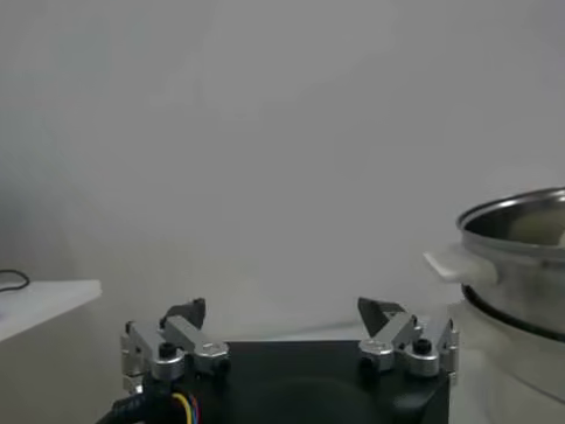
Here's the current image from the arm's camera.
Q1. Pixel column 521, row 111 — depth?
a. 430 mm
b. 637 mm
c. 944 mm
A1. b

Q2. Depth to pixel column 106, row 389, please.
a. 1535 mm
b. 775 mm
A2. b

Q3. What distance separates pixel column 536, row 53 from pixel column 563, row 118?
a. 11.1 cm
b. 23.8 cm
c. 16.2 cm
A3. a

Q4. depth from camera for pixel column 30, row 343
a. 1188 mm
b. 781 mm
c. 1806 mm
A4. b

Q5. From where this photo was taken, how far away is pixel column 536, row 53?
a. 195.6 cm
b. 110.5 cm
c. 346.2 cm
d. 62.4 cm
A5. d

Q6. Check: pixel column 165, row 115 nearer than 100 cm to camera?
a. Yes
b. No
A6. a

